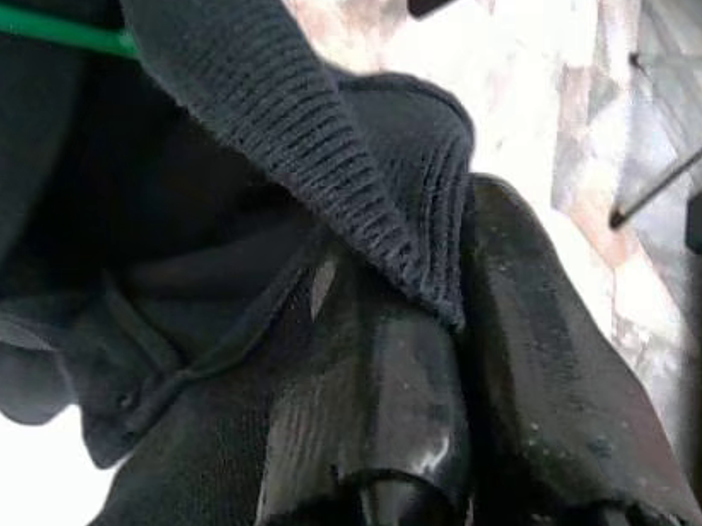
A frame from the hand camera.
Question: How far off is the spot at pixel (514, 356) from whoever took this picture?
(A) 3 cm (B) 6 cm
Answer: B

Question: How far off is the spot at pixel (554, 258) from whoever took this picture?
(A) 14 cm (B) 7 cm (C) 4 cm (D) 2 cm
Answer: B

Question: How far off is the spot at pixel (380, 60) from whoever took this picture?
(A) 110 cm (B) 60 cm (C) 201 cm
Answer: A

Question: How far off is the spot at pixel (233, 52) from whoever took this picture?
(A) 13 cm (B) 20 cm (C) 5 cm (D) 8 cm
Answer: D

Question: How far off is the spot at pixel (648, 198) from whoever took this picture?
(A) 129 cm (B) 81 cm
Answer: A

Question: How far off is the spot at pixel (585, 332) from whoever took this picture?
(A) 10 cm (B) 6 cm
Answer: B

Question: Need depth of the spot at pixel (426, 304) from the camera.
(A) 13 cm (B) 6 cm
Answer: B

